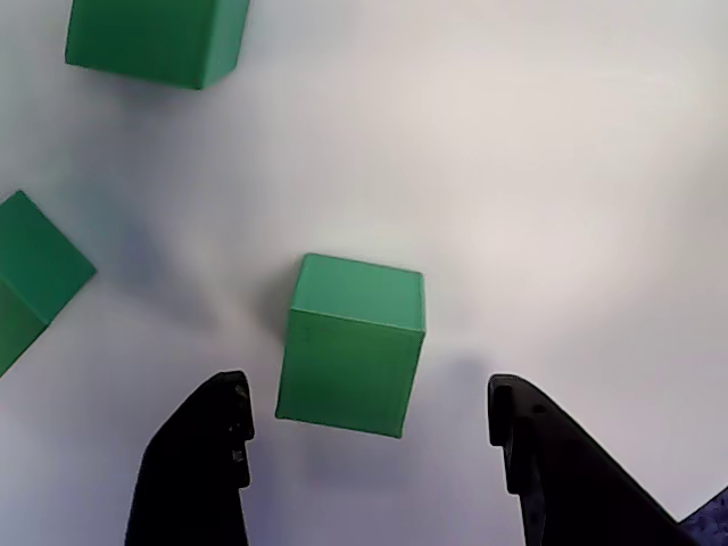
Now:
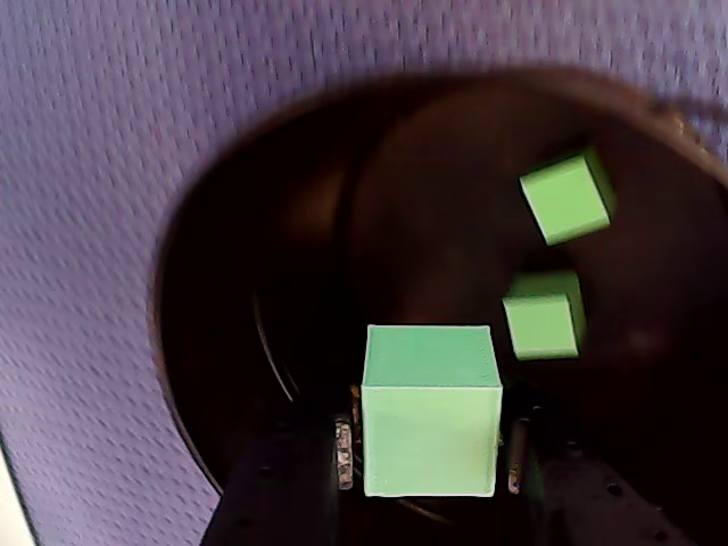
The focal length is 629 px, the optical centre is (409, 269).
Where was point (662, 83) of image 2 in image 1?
out of view
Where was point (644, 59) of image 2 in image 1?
out of view
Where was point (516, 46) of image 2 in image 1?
out of view
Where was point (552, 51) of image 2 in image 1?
out of view
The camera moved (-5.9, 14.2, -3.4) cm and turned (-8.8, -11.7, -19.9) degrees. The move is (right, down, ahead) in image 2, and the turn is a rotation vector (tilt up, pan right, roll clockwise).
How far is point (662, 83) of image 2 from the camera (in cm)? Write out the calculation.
Match in image 1: out of view, so can't triangulate
Depth by eye ≈ 19.2 cm
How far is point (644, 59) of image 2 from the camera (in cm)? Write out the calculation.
Match in image 1: out of view, so can't triangulate
Depth by eye ≈ 19.1 cm
